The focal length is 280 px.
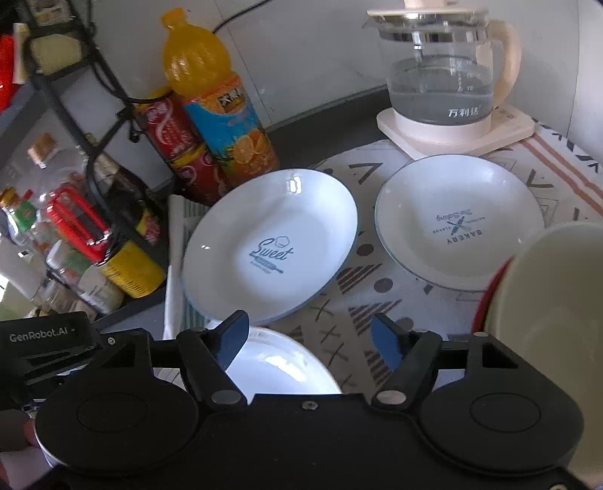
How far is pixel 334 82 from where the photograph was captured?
1.283 ft

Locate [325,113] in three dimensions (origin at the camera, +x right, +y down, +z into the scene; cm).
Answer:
(2.3, -21.6, 41.0)

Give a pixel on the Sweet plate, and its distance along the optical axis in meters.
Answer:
(270, 245), 0.321 meters

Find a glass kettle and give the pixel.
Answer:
(441,72)

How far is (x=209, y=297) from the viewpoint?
278 mm

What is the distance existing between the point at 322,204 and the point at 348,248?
0.09 meters

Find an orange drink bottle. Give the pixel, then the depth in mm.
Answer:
[219, 109], 293 mm

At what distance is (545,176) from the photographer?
0.840ft

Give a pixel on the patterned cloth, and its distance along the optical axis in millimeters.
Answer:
(351, 302), 250 millimeters

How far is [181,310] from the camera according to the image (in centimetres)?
27.9

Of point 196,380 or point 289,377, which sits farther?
point 289,377

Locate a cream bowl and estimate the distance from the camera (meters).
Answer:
(547, 320), 0.136 meters

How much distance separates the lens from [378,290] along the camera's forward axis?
0.816ft

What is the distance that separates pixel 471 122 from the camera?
0.27 m

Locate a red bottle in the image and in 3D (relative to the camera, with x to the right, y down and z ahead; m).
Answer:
(177, 151), at (-0.182, -0.134, 0.338)

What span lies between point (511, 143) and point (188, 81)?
43.5 cm

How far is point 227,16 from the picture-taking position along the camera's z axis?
0.890ft

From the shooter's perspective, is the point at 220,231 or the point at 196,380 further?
the point at 220,231

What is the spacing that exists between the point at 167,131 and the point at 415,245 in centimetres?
33.4

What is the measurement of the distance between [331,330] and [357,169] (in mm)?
214

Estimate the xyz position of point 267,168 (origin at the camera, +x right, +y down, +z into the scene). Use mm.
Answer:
(-61, -113, 379)

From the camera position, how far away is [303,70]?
0.36 m

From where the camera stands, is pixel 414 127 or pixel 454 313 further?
pixel 414 127
